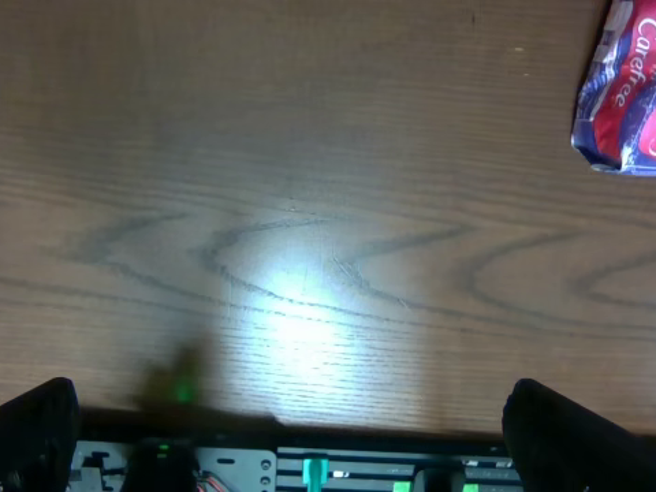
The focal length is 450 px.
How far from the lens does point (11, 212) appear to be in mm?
317

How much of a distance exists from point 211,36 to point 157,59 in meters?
0.040

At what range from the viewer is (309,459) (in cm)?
40.0

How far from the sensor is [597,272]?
38.1 centimetres

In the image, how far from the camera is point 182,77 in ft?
0.980

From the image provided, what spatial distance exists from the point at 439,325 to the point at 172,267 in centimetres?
22.6

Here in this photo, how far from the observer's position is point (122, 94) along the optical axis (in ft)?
0.979

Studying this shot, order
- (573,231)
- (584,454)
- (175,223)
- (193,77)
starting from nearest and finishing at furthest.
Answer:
(584,454)
(193,77)
(175,223)
(573,231)

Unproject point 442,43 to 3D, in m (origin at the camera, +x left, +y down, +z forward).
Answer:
(-0.077, -0.138, 0.309)

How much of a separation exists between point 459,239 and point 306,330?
0.472 ft

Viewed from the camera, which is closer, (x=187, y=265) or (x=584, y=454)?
(x=584, y=454)

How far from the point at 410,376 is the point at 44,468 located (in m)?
0.352

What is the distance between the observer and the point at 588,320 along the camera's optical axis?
396 mm

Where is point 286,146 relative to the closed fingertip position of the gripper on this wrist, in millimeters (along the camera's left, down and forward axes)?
(21, -106, 227)

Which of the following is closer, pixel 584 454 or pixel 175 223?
pixel 584 454

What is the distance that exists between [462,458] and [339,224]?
0.251 m

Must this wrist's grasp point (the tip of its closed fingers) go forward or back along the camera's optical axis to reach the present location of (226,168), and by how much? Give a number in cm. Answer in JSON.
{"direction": "forward", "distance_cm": 22.8}

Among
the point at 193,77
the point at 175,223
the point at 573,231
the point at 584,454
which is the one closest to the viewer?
the point at 584,454

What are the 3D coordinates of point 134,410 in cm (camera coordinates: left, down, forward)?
(17.6, 15.0, 38.7)

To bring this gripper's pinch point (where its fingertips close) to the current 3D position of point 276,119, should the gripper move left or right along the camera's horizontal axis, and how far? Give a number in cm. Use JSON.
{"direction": "left", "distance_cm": 2.8}

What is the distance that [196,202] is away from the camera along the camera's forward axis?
1.080 ft

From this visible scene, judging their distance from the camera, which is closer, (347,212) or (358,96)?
(358,96)

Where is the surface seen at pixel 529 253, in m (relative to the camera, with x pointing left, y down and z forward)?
(-0.160, 0.006, 0.369)

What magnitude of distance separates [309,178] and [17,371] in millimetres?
305

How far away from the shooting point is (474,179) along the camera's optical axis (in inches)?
13.55

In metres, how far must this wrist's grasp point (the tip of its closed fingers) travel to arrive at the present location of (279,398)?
0.320

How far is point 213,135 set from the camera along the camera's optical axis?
314 millimetres
